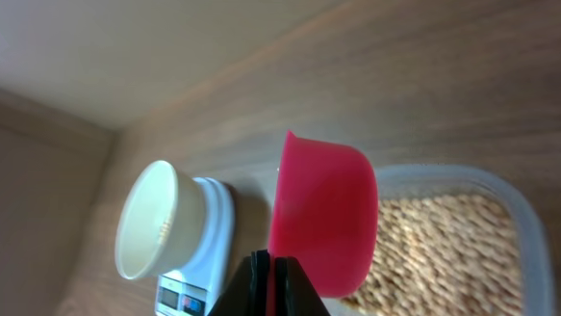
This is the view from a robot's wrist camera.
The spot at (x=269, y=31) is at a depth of 53.3 cm.
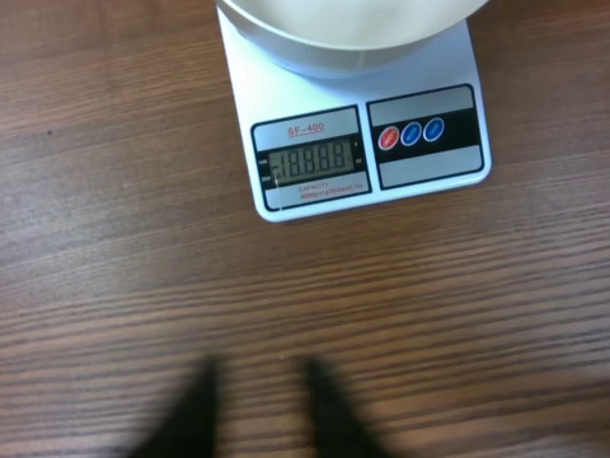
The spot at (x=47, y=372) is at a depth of 26.0 cm.
